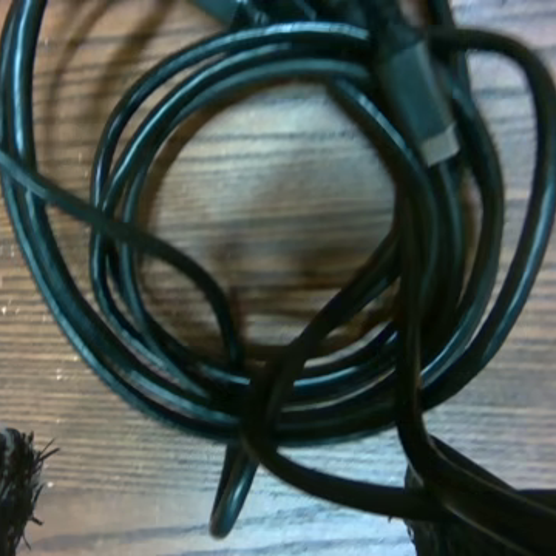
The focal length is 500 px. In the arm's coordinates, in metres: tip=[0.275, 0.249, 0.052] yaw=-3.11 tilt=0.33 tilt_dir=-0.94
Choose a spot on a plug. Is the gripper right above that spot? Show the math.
Plug: pixel (414, 85)
Spot straight below the gripper: (257, 374)
Gap right in the picture ≈ 0.035 m
Gap up in the picture ≈ 0.075 m
Picture right, in the arm's axes = (cos(yaw), sin(yaw)) = (cos(-3.11), sin(-3.11)) = (-1.000, -0.032)
Picture up, in the arm's axes = (-sin(yaw), cos(yaw)) = (0.032, -1.000)
Move = gap right × picture right + gap up × picture up = 0.035 × (-1.000, -0.032) + 0.075 × (0.032, -1.000) = (-0.033, -0.076) m
Goal = tip + move = (0.275, 0.249) + (-0.033, -0.076) = (0.242, 0.173) m
Length of the move = √((-0.033)² + (-0.076)²) = 0.083 m
Lined up (within 0.02 m)? 0.083 ≥ 0.02, so no
